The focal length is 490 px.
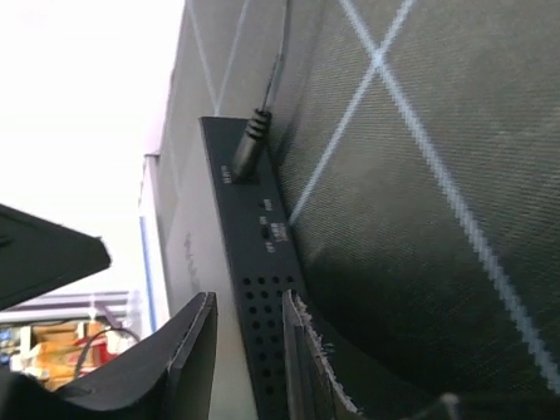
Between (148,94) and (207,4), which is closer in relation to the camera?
(207,4)

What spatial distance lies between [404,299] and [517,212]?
36 millimetres

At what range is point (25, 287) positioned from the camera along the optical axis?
17.6 centimetres

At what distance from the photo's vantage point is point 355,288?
5.19 inches

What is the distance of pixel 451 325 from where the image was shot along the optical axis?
98 millimetres

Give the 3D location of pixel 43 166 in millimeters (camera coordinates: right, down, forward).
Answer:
(-241, -45, 491)

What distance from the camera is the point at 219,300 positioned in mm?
164

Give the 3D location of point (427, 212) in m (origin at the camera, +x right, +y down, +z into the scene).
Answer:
(0.031, 0.001, 0.106)

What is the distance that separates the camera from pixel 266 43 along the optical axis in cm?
19.4

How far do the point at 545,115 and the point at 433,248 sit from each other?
0.114 ft

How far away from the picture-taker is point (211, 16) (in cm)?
27.3

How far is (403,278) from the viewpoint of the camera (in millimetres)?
113

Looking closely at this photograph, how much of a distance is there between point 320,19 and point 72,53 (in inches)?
12.09

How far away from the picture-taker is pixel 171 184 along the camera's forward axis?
0.388m

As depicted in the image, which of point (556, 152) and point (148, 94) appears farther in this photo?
point (148, 94)

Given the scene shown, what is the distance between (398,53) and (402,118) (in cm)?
1.5

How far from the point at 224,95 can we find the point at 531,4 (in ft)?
0.597

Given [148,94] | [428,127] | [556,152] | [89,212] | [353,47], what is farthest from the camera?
[89,212]

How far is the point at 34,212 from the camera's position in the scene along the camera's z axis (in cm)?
55.1

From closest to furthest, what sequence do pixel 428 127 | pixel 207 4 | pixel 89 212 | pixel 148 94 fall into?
1. pixel 428 127
2. pixel 207 4
3. pixel 148 94
4. pixel 89 212

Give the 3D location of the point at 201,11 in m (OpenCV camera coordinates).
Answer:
(-0.046, -0.116, 0.294)

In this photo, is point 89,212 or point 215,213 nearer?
point 215,213

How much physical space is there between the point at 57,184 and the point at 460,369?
508 millimetres
